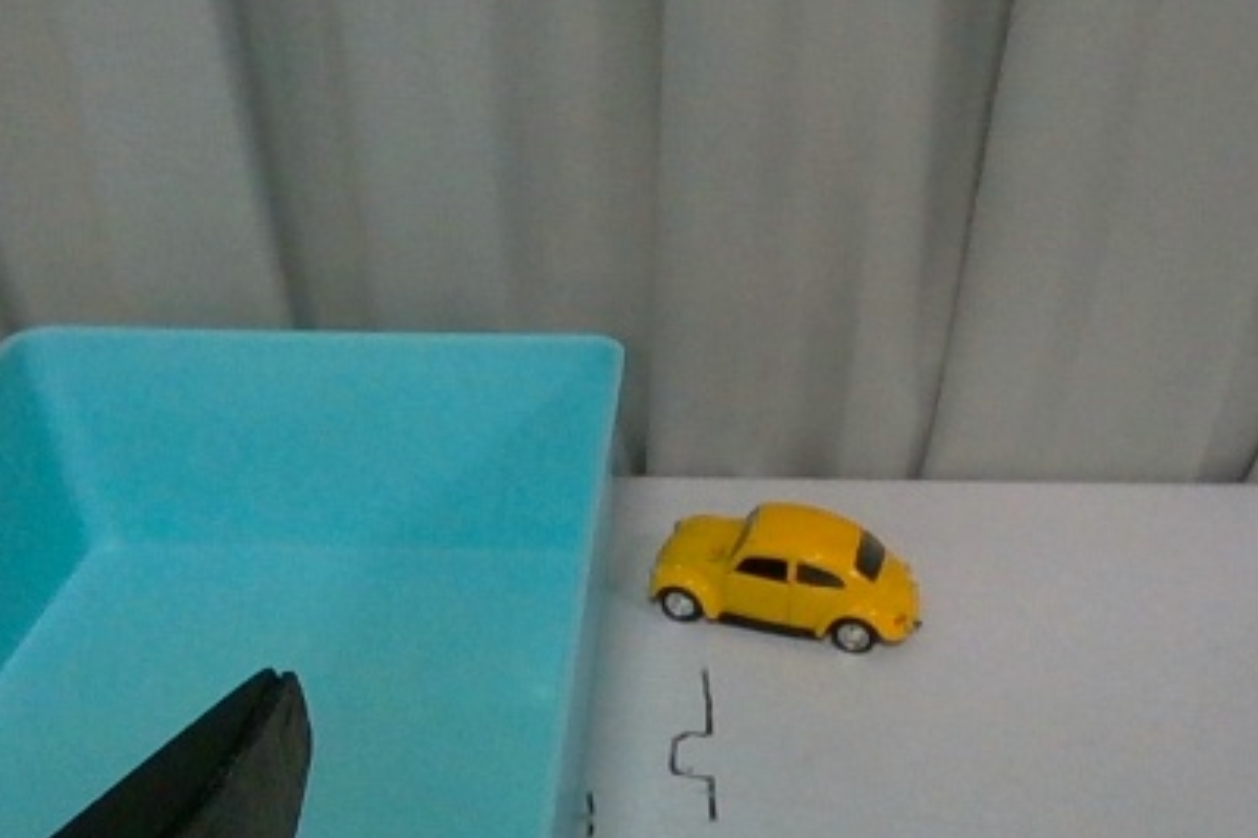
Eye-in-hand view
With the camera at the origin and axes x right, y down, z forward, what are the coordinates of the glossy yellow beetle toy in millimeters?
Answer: (44, 58, 472)
